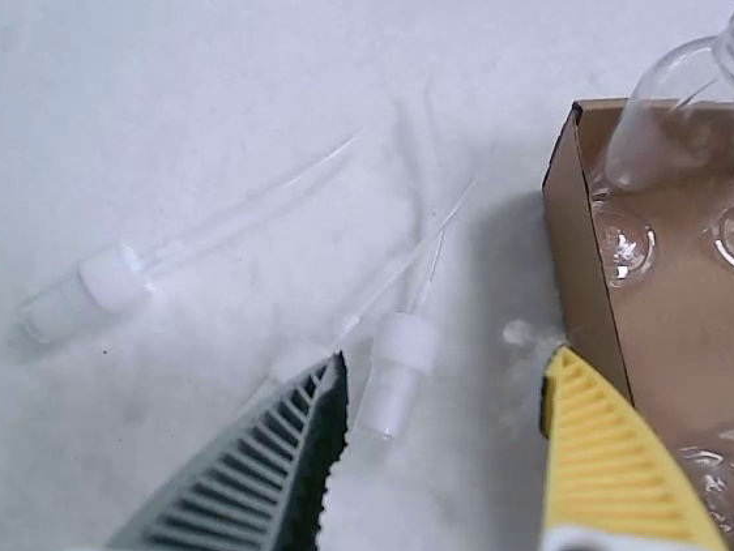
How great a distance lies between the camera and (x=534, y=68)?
265mm

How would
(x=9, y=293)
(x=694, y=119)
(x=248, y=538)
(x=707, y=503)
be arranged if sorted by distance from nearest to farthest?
(x=248, y=538), (x=694, y=119), (x=707, y=503), (x=9, y=293)

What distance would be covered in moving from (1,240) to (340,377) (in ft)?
0.593

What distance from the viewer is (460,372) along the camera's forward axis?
0.206 m

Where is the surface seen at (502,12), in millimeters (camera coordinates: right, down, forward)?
(65, -127, 281)

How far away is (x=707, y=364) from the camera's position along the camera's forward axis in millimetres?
204

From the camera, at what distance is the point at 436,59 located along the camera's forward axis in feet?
0.884

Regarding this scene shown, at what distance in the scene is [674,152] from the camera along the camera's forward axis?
163 mm

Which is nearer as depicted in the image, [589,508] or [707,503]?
[589,508]

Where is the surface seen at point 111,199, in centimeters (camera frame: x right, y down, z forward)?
(-10.3, -3.1, 24.1)

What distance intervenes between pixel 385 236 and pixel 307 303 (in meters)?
0.040

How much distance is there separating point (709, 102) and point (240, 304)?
0.162 m

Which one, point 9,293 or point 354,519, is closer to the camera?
point 354,519

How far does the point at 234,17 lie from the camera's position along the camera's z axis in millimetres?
284

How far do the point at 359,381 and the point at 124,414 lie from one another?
0.080m

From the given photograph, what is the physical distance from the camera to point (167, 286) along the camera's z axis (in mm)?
223

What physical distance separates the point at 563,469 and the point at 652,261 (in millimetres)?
151

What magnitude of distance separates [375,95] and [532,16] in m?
0.089

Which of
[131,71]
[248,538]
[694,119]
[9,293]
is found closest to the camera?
[248,538]

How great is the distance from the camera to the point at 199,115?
0.848ft

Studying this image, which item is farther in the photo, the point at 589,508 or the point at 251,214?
the point at 251,214

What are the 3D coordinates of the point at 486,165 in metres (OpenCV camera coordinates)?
(0.050, -0.046, 0.244)

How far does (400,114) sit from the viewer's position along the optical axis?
0.256 metres
